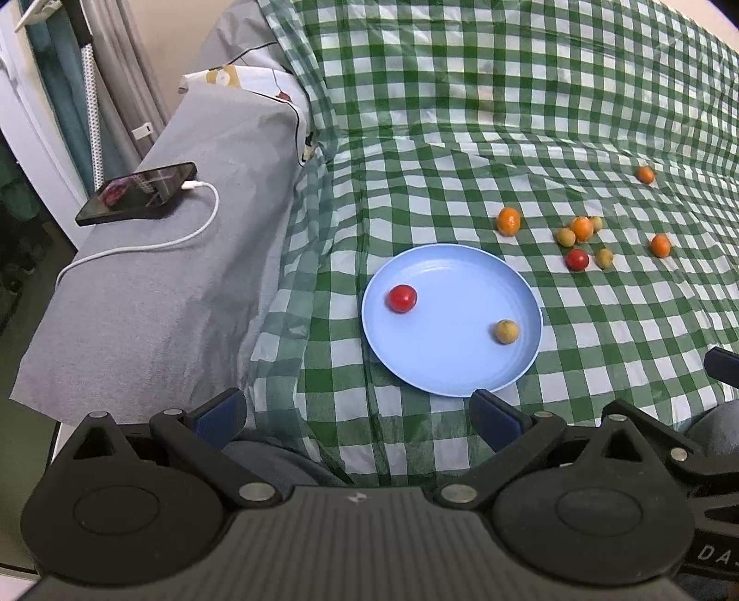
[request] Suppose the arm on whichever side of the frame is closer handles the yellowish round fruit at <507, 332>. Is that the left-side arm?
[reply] No
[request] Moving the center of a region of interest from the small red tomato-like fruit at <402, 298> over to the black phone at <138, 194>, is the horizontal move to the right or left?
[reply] Left
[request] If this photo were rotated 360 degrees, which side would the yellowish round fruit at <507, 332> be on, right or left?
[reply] Right
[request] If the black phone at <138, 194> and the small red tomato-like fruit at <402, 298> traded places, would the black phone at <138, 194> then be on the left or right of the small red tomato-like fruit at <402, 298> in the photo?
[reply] Right
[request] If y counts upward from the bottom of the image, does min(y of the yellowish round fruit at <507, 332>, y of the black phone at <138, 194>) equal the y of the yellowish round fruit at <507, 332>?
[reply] Yes
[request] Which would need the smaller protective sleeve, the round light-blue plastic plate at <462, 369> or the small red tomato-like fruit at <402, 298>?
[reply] The small red tomato-like fruit
